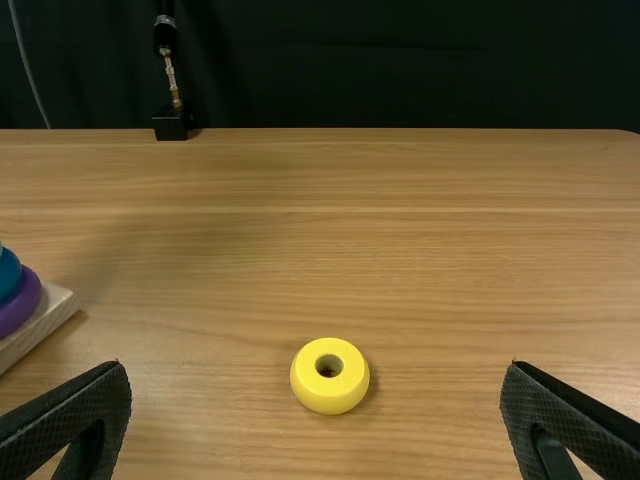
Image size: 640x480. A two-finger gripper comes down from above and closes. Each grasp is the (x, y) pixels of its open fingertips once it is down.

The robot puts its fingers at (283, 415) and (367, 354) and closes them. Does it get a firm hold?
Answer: Yes

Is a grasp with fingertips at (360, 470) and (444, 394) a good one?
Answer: No

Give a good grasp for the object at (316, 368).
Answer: [[274, 381], [384, 385]]

